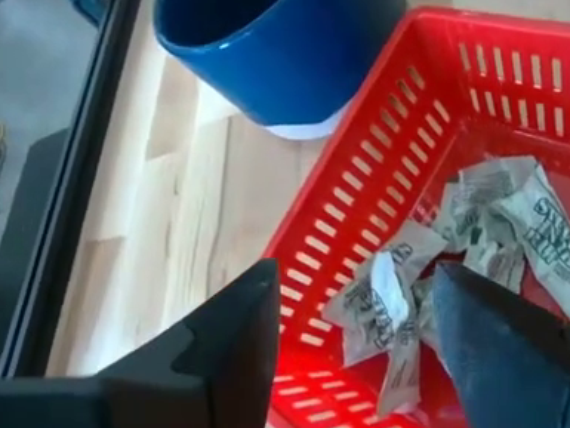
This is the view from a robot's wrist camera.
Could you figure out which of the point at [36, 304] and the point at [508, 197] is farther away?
point at [36, 304]
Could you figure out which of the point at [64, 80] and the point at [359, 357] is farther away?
point at [64, 80]
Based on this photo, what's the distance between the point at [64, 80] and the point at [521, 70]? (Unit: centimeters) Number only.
249.4
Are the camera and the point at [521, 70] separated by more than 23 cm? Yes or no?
no
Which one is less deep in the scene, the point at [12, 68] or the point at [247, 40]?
point at [247, 40]
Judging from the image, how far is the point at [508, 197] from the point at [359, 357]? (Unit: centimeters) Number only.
8.3
